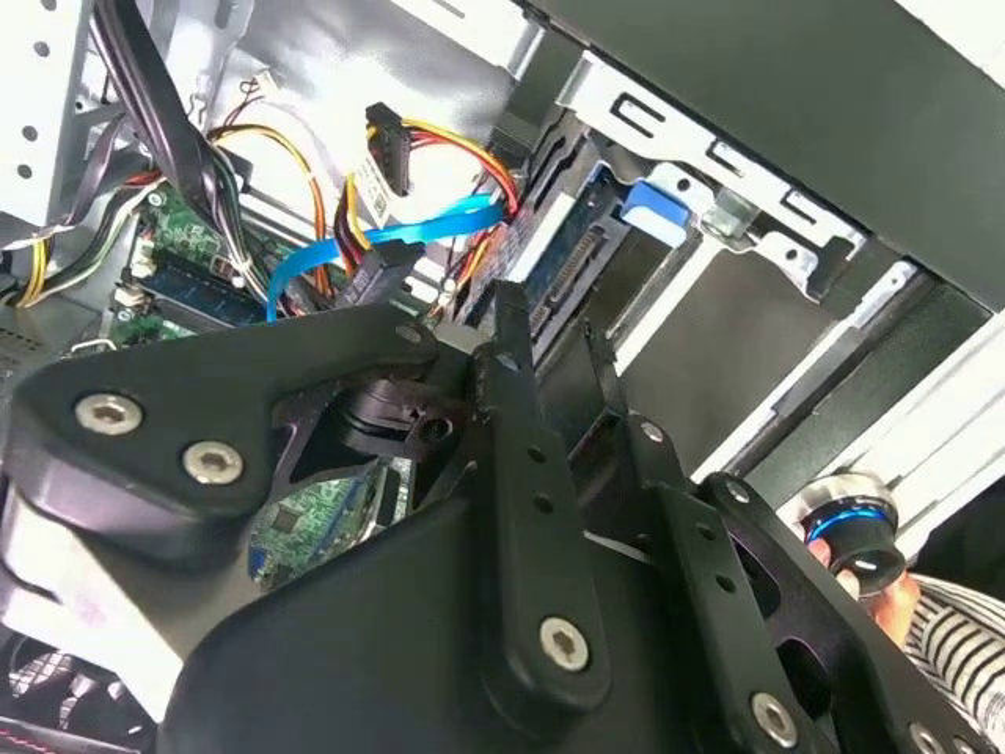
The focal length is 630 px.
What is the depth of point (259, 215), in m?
0.313
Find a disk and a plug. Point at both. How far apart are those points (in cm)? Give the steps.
Disk: pixel (584, 236), depth ≈ 17.0 cm
Plug: pixel (388, 156), depth ≈ 18.3 cm
Gap in the image plane ≈ 6.2 cm
Depth gap = 18.3 - 17.0 = 1.3 cm
Total distance = sqrt(gap in the image plane^2 + depth gap^2) = sqrt(6.2^2 + 1.3^2) = 6.3 cm
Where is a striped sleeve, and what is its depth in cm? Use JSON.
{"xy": [939, 622], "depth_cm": 66.3}
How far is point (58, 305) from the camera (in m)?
0.332
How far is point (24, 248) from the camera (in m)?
0.323
